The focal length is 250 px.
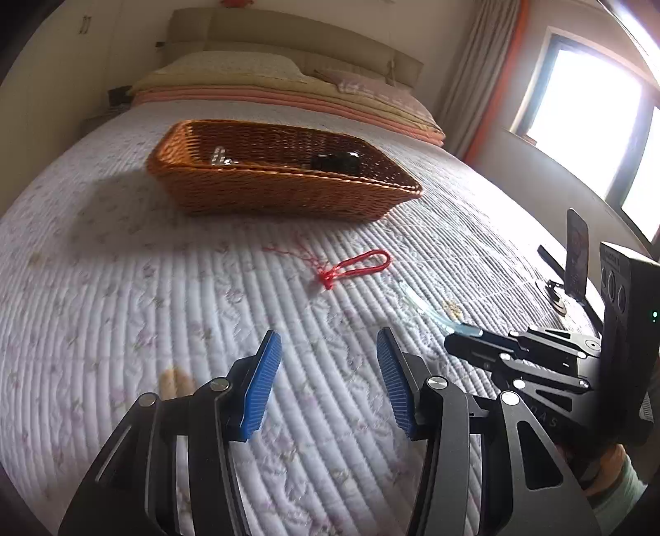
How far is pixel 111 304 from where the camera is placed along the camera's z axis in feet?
0.416

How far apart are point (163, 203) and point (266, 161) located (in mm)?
161

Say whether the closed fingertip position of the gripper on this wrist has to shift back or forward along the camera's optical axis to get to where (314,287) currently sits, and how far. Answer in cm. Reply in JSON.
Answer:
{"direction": "forward", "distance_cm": 6.6}

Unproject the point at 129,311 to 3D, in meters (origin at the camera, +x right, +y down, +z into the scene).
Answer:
(-0.134, 0.026, 0.129)

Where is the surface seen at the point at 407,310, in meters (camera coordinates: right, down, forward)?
(0.065, 0.031, 0.205)

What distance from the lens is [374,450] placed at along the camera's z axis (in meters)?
0.116

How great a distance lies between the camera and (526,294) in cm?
30.2

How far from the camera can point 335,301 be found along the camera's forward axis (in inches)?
7.57

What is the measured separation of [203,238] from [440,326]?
21.7 centimetres

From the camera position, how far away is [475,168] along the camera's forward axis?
1.725m

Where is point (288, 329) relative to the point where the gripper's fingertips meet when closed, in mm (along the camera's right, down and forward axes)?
(-27, 2, 34)

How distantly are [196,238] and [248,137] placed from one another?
19.0 centimetres

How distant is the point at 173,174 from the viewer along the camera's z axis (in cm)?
15.6

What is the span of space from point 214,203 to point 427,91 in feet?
7.893

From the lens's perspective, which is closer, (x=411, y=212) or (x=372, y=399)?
(x=372, y=399)

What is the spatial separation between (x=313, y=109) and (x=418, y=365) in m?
1.221

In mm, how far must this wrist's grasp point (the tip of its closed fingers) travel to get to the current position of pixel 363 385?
45

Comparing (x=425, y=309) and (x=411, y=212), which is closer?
(x=425, y=309)

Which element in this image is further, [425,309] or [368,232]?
[368,232]

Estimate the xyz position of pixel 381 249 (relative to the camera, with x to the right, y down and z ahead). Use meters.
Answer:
(0.055, -0.025, 0.264)

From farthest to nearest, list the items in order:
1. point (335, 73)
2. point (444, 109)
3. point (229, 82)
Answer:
point (444, 109) > point (335, 73) > point (229, 82)

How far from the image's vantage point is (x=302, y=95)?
0.957 metres

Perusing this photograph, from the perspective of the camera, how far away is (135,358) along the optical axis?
0.111 meters

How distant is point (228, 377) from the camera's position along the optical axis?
0.082 m

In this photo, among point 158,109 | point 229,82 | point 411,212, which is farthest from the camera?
point 229,82

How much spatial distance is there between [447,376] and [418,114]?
1.544 meters

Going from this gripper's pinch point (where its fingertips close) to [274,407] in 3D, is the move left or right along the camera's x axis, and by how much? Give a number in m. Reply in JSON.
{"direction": "left", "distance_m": 0.030}
